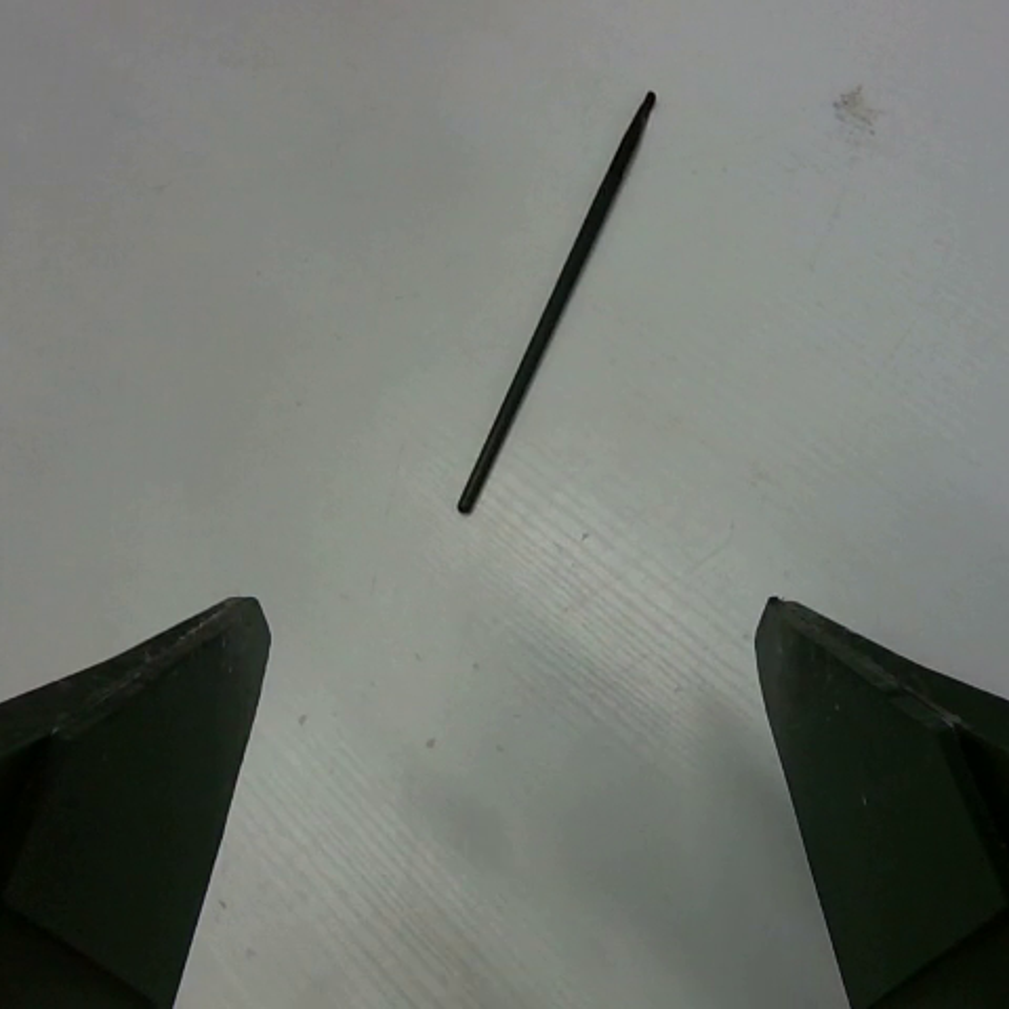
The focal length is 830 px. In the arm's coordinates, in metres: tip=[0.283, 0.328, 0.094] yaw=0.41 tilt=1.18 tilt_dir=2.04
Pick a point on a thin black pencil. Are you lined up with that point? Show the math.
Thin black pencil: at (627, 148)
Going straight down, the gripper lands at: (557, 675)
Error right in the image: about 0.029 m
Error up in the image: about 0.174 m
Image right, in the arm's axes = (cos(yaw), sin(yaw)) = (cos(0.41), sin(0.41)) = (0.917, 0.399)
Image up, in the arm's axes = (-sin(yaw), cos(yaw)) = (-0.399, 0.917)
Move = error right * image right + error up * image up = 0.029 * (0.917, 0.399) + 0.174 * (-0.399, 0.917) = (-0.043, 0.171) m
Target = tip + move = (0.283, 0.328) + (-0.043, 0.171) = (0.240, 0.499) m
Length of the move = sqrt((-0.043)^2 + 0.171^2) = 0.176 m
Lined up (within 0.02 m)? 0.176 >= 0.02, so no
